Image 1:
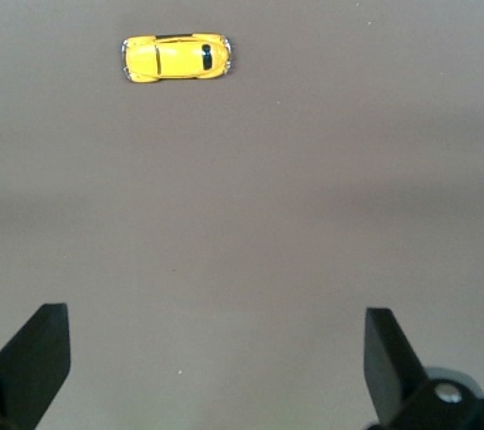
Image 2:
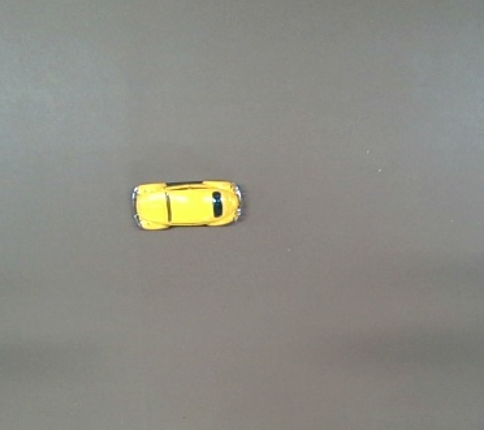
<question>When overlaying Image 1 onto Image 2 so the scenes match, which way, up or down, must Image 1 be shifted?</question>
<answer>Down.</answer>
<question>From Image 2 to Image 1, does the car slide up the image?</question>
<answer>Yes.</answer>
